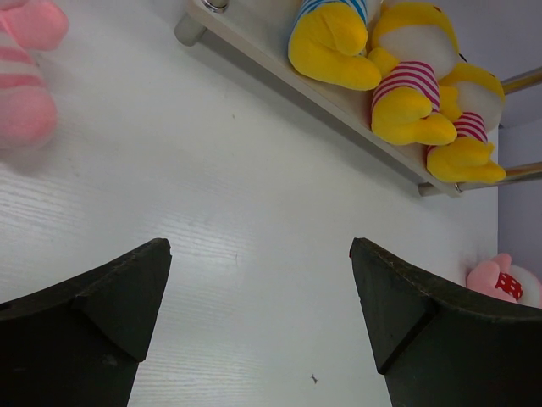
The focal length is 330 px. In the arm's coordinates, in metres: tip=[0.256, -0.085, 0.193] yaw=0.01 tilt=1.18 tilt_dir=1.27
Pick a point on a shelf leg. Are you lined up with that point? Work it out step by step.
Shelf leg: pixel (189, 30)
Where the gripper would land, going straight down: (145, 258)
Error right in the picture ≈ 0.019 m
Error up in the picture ≈ 0.222 m
Picture right, in the arm's axes = (cos(yaw), sin(yaw)) = (cos(0.01), sin(0.01)) = (1.000, 0.010)
Picture up, in the arm's axes = (-sin(yaw), cos(yaw)) = (-0.010, 1.000)
Move = error right * picture right + error up * picture up = 0.019 * (1.000, 0.010) + 0.222 * (-0.010, 1.000) = (0.017, 0.222) m
New position = tip + move = (0.256, -0.085) + (0.017, 0.222) = (0.273, 0.137) m
Distance to move = sqrt(0.017^2 + 0.222^2) = 0.223 m
Lined up (within 0.02 m)? 0.223 >= 0.02, so no
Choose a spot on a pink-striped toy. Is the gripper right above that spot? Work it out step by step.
Pink-striped toy: pixel (32, 25)
Where the gripper would land, going straight down: (145, 258)
Error right in the picture ≈ -0.099 m
Error up in the picture ≈ 0.143 m
Picture right, in the arm's axes = (cos(yaw), sin(yaw)) = (cos(0.01), sin(0.01)) = (1.000, 0.010)
Picture up, in the arm's axes = (-sin(yaw), cos(yaw)) = (-0.010, 1.000)
Move = error right * picture right + error up * picture up = -0.099 * (1.000, 0.010) + 0.143 * (-0.010, 1.000) = (-0.100, 0.142) m
New position = tip + move = (0.256, -0.085) + (-0.100, 0.142) = (0.156, 0.057) m
Distance to move = sqrt((-0.100)^2 + 0.142^2) = 0.174 m
Lined up (within 0.02 m)? 0.174 >= 0.02, so no
